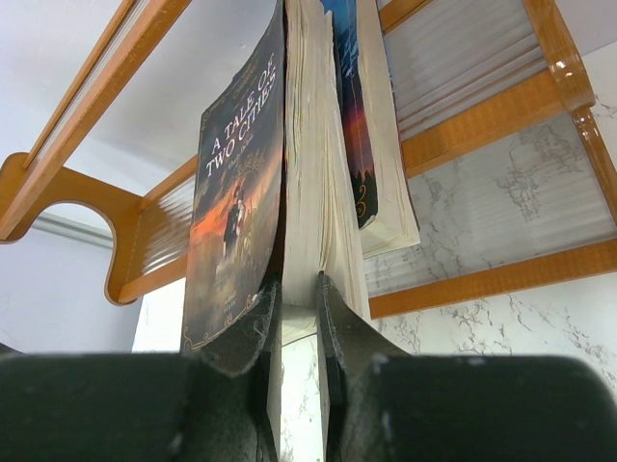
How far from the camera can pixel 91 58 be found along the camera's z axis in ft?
0.978

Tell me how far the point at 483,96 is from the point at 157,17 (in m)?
0.165

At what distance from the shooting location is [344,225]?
0.155 meters

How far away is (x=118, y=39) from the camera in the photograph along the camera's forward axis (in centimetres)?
24.6

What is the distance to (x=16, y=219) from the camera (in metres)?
0.354

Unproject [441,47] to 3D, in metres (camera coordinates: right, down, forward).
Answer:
(0.082, -0.113, 0.228)

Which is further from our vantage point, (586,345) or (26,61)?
(26,61)

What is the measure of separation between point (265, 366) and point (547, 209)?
1.016ft

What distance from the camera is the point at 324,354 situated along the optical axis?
7.9 centimetres

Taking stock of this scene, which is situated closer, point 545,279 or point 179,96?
point 545,279

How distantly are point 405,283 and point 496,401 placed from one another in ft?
1.148

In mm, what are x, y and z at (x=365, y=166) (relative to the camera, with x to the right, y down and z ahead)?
(31, -34, 194)

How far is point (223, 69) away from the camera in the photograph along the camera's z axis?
1.245 feet

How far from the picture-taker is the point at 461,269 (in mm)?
335

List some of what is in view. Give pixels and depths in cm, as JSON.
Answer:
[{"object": "dark book", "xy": [236, 192], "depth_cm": 22.0}, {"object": "blue book", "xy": [345, 87], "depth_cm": 22.6}]

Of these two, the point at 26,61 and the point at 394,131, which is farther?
the point at 26,61

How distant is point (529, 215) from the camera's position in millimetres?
308

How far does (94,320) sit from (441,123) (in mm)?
785
